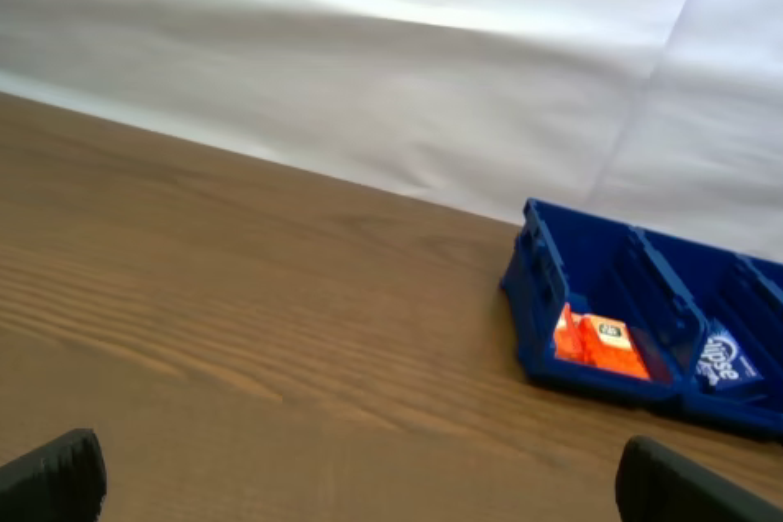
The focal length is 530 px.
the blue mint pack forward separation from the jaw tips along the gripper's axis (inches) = 10
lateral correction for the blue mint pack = right
